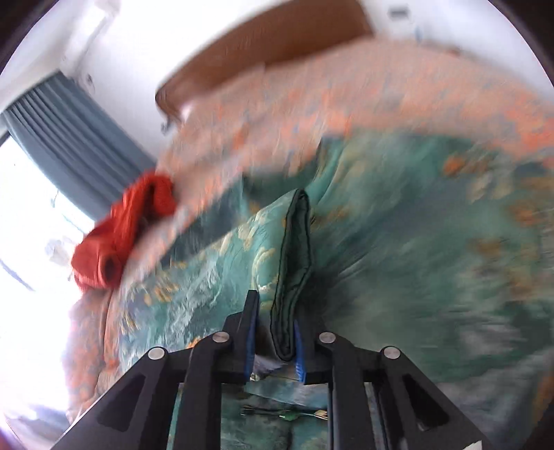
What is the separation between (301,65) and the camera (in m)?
0.92

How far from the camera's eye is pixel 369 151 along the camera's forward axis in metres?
0.20

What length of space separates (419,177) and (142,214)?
0.65 meters

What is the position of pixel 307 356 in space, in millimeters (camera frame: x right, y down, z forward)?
(13, 45, 72)

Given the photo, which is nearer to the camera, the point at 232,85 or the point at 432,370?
the point at 432,370

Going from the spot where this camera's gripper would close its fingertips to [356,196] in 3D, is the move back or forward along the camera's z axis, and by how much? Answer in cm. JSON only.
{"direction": "forward", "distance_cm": 5.9}

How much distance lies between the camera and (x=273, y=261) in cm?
11.9

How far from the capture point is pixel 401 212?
153 millimetres

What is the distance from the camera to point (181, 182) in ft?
2.10

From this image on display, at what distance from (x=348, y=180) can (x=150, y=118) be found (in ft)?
7.25

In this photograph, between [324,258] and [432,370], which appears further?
[324,258]

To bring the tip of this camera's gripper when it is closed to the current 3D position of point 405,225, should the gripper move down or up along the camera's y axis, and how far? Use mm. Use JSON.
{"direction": "up", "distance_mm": 46}

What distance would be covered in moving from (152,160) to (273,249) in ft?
8.11

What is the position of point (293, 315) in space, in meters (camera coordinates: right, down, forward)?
(0.010, 0.038, 0.099)

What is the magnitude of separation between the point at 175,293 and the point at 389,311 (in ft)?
0.83

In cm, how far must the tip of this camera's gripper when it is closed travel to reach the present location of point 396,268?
9.1

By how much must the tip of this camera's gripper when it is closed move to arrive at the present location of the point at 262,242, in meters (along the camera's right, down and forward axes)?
(-0.007, -0.033, 0.006)

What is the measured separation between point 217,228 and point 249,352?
0.21 meters

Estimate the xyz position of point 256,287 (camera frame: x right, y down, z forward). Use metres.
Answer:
(-0.009, 0.029, 0.121)

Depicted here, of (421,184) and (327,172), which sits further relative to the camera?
(327,172)

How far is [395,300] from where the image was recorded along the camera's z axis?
12.4 centimetres

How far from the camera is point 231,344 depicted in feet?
0.24

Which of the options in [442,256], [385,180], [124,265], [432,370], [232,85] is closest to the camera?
[432,370]

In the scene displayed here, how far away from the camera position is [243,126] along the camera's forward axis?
2.138 feet

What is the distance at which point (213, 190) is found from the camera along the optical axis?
44.5 cm

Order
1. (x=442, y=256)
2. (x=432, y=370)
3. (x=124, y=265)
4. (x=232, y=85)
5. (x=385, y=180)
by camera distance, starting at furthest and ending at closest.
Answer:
(x=232, y=85) > (x=124, y=265) > (x=385, y=180) > (x=442, y=256) > (x=432, y=370)

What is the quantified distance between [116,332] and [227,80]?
64.81 inches
